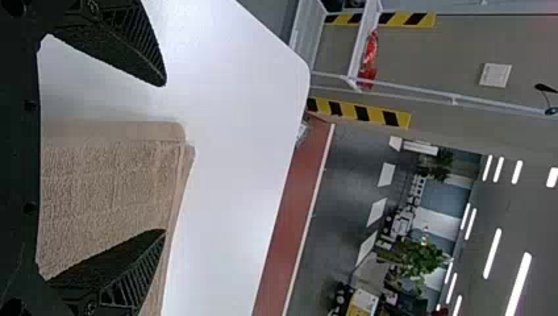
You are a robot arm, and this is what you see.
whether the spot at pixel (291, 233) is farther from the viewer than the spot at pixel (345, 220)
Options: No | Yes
No
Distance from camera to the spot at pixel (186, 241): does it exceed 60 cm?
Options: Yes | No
No
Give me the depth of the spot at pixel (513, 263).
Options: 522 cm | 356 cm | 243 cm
522 cm
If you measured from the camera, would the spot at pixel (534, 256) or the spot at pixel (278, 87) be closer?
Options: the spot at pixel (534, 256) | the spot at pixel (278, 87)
the spot at pixel (278, 87)
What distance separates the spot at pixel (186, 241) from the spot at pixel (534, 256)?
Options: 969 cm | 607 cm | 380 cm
607 cm
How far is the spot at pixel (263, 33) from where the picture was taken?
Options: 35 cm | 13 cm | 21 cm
35 cm
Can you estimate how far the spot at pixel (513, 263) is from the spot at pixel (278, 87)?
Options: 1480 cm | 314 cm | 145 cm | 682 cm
682 cm
